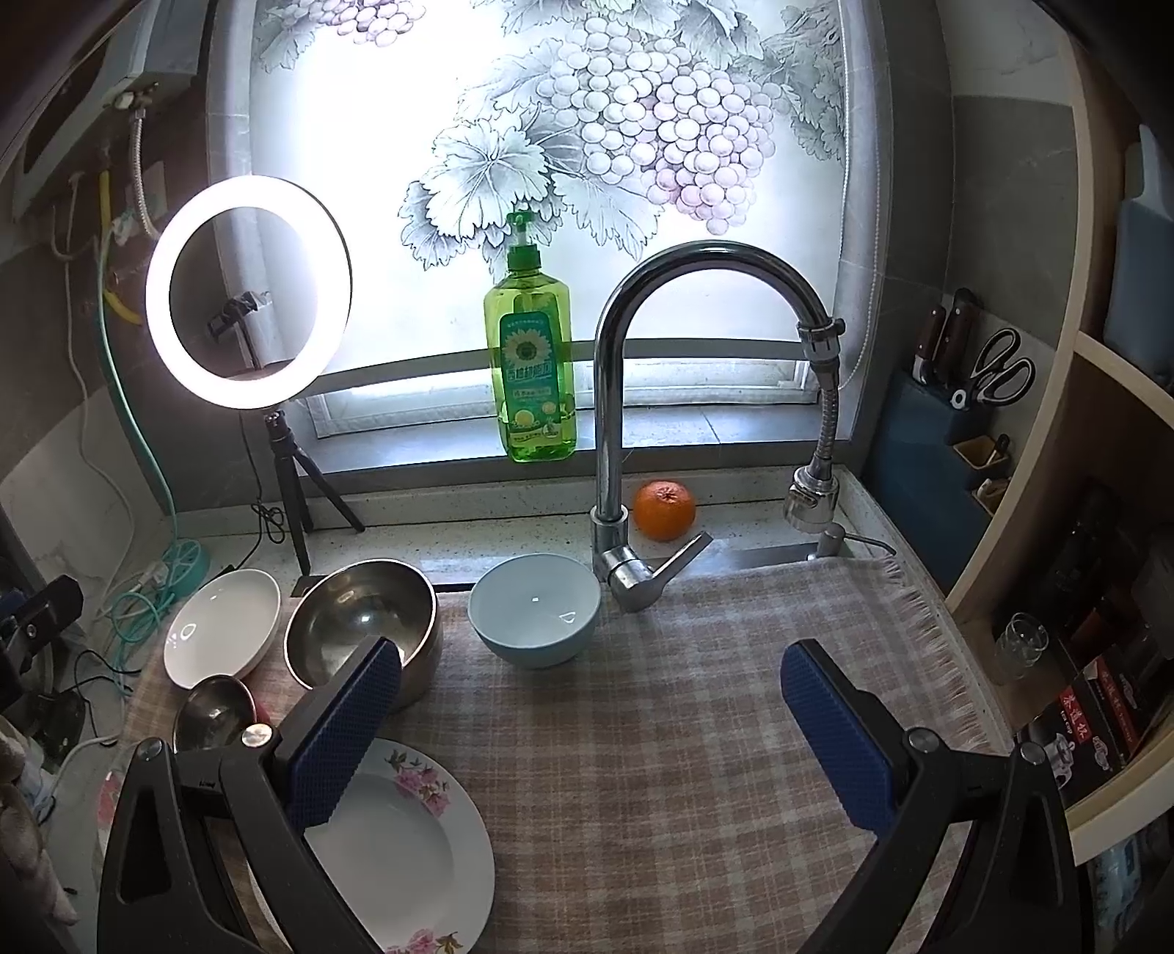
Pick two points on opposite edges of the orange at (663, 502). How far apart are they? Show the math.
Actual size: about 7.4 cm
Edges: (663, 480), (663, 542)
Size in pixels = 542 - 480 = 62 px
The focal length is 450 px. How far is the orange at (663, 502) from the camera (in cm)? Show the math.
Distance from the camera = focal length * actual size / size in pixels = 450 * 7.4 / 62 = 53.7 cm
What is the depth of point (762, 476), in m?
0.576
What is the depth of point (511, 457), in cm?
53.5
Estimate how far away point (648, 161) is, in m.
0.395
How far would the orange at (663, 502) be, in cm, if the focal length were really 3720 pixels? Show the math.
Distance from the camera = focal length * actual size / size in pixels = 3720 * 7.4 / 62 = 444.0 cm
